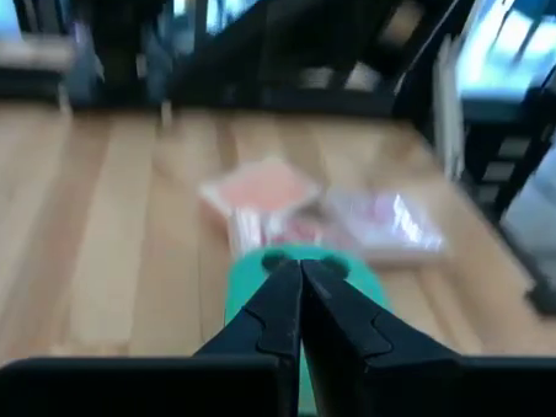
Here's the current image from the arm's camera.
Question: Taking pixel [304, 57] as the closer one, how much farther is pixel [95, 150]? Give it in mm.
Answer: 240 millimetres

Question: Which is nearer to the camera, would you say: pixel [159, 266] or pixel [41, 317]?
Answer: pixel [41, 317]

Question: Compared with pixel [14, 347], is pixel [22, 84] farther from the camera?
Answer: yes

